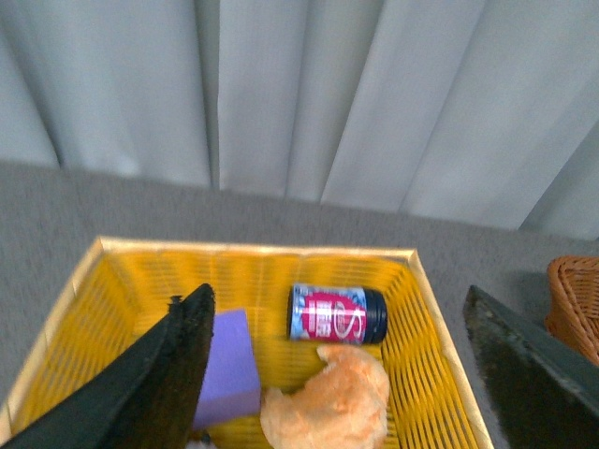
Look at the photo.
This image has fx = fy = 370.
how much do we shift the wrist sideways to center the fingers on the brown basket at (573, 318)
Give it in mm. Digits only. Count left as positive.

-223

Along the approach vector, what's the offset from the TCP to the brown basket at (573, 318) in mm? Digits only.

155

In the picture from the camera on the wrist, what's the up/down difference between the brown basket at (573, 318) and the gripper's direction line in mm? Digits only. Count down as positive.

155

